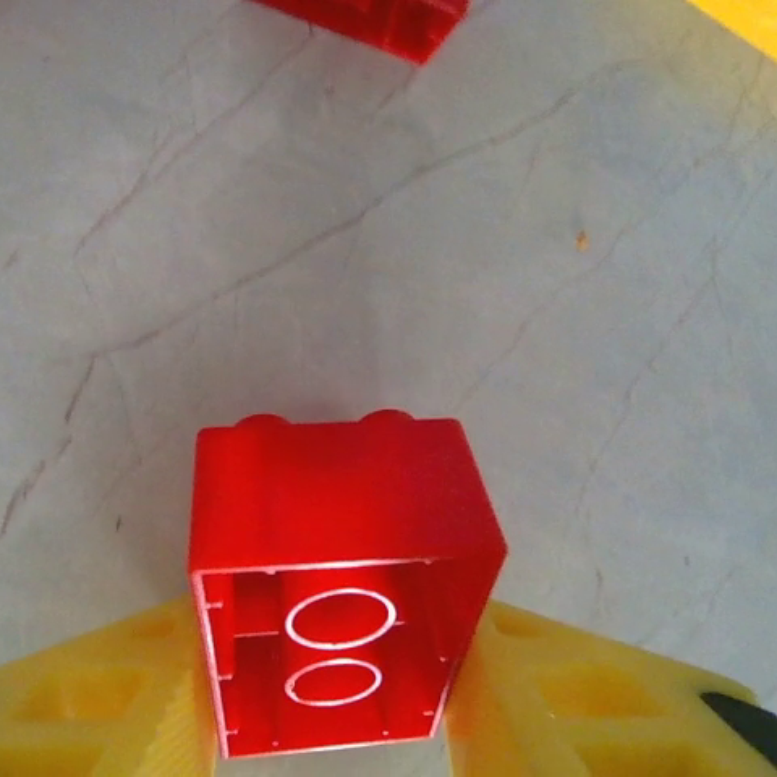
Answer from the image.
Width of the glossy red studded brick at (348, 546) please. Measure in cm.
3.2
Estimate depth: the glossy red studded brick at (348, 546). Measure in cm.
6.3
